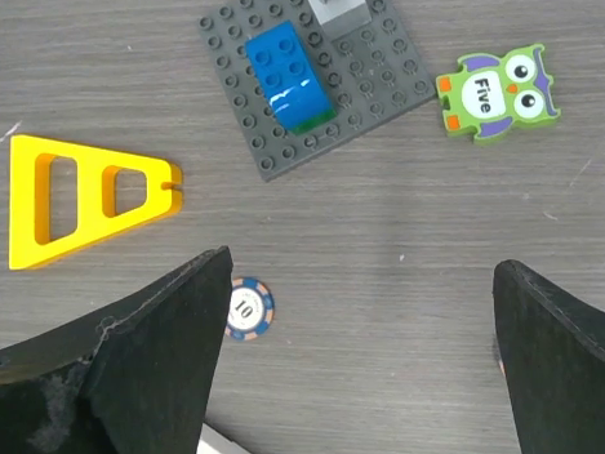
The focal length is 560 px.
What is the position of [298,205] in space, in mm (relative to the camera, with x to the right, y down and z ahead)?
(-1, -14, 376)

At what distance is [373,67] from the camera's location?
36.0 centimetres

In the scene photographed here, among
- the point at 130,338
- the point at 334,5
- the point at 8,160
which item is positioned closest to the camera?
the point at 130,338

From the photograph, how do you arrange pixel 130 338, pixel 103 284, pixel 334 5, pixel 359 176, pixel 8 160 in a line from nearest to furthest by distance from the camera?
pixel 130 338 < pixel 334 5 < pixel 359 176 < pixel 103 284 < pixel 8 160

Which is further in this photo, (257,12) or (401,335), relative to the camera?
(257,12)

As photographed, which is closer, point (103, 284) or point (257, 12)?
point (257, 12)

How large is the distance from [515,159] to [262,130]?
0.167 metres

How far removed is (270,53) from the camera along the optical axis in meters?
0.337

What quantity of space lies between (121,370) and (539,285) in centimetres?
8.2

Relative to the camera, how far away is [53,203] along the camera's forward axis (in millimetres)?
427

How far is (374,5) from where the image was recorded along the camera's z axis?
1.182ft

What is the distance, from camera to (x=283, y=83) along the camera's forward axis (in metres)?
0.333

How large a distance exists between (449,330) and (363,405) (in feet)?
0.237

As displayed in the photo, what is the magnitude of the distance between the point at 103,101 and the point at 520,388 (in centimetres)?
38.2

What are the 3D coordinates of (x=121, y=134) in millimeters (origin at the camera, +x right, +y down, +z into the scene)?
(-128, -67, 417)

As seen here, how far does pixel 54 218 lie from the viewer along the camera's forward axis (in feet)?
1.397

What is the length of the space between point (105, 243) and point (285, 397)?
0.168 metres

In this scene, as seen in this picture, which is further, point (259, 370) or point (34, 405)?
point (259, 370)

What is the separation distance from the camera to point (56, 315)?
41.9 centimetres

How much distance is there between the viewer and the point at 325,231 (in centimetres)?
36.9

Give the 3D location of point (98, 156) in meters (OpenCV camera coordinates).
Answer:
(-0.139, -0.049, 0.402)

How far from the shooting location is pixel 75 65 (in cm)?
43.3

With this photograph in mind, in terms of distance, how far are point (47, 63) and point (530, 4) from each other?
35.4 cm
